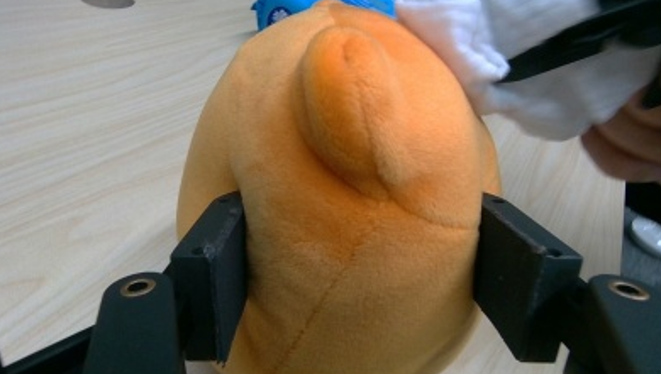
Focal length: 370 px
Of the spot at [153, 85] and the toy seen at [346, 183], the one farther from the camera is the spot at [153, 85].
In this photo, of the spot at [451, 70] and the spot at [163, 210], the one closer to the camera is the spot at [451, 70].
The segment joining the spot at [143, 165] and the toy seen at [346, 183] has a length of 19 cm.
